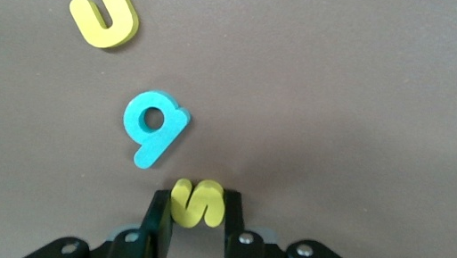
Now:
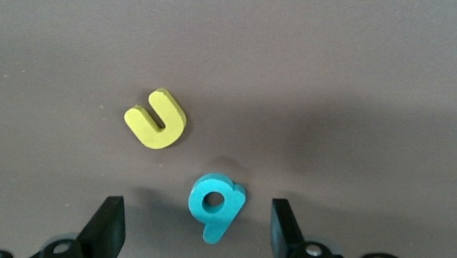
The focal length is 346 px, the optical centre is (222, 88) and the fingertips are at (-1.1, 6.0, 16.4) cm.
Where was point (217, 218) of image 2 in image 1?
[152, 139]
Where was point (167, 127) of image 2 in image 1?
[115, 25]
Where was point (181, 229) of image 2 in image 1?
[111, 146]
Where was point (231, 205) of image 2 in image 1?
[170, 126]
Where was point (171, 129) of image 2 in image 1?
[118, 28]
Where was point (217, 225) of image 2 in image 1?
[152, 147]
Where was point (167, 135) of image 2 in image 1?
[113, 34]
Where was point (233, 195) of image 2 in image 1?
[175, 114]
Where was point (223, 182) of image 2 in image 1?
[166, 99]
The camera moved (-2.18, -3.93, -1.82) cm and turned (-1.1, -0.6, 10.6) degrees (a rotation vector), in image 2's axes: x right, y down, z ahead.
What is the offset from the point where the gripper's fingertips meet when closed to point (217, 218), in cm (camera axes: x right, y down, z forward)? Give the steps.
In image 1: (152, 139)
Lens distortion: small
Corrected for the turn = (152, 139) rotated by (1.1, 0.6, -10.6) degrees = (166, 144)
Parallax in y = 144 - 218 = -74 px
Pixels from centre = 144 - 88 = 56 px
Depth = (focal length * move down - pixels from centre * move ahead) / parallax = (346 * (-3.93) - 56 * (-1.82)) / (-74) = (-1359.78 - (-101.92)) / (-74) = -1257.86 / (-74) = 17.0 cm
Right of the camera = (x - centre x) * depth / focal length = (217 - 222) * 17.0 / 346 = -0.2 cm
Down from the camera = (y - centre y) * depth / focal length = (218 - 88) * 17.0 / 346 = 6.4 cm
Offset = (right, down, depth) - fingertips = (-0.2, 6.4, 17.0) - (-1.1, 6.0, 16.4) = (0.9, 0.4, 0.6) cm
Between the fingers? maybe
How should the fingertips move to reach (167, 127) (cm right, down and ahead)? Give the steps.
In image 1: (115, 25)
Lens distortion: small
Corrected for the turn = (115, 25) rotated by (1.1, 0.6, -10.6) degrees = (108, 39)
Parallax in y = 39 - 127 = -88 px
Pixels from centre = 39 - 88 = -49 px
Depth = (focal length * move down - pixels from centre * move ahead) / parallax = (346 * (-3.93) - (-49) * (-1.82)) / (-88) = (-1359.78 - 89.18) / (-88) = -1448.96 / (-88) = 16.5 cm
Right of the camera = (x - centre x) * depth / focal length = (167 - 222) * 16.5 / 346 = -2.6 cm
Down from the camera = (y - centre y) * depth / focal length = (127 - 88) * 16.5 / 346 = 1.9 cm
Offset = (right, down, depth) - fingertips = (-2.6, 1.9, 16.5) - (-1.1, 6.0, 16.4) = (-1.5, -4.1, 0.1) cm
Between the fingers? no
